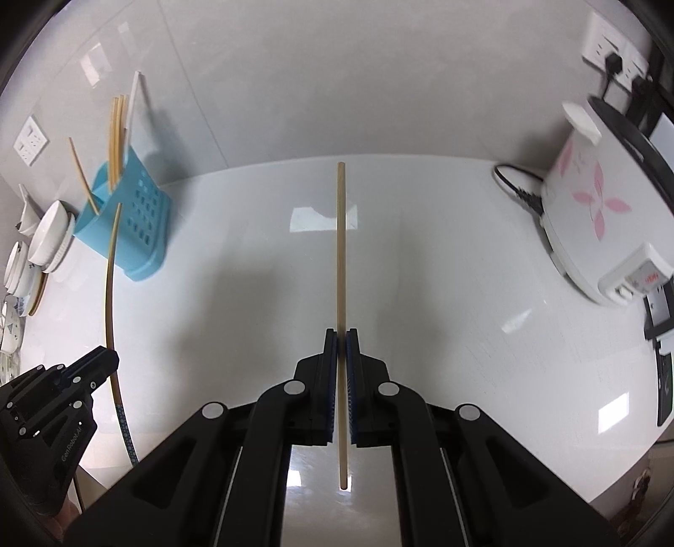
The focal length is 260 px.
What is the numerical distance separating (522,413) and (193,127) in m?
0.560

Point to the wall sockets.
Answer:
(610, 46)

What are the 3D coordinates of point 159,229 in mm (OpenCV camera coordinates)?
(-275, -67, 313)

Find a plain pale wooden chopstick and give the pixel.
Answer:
(341, 252)

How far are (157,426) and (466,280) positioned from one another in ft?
1.330

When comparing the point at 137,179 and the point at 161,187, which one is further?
the point at 161,187

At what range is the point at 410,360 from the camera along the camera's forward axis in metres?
0.236

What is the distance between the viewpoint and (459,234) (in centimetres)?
29.4

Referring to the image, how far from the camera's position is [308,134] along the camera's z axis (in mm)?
328

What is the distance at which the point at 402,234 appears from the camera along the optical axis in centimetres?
29.8

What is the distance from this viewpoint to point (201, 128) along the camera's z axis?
296 mm

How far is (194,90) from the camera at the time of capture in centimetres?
23.7

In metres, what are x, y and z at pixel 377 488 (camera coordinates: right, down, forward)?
(0.033, 0.203, 0.182)

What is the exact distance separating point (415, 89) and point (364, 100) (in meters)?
0.068

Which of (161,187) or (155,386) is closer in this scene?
(155,386)

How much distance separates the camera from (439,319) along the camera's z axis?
251 mm

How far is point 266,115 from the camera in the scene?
11.53 inches

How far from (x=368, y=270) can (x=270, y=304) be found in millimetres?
113

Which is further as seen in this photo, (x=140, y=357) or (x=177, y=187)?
(x=177, y=187)
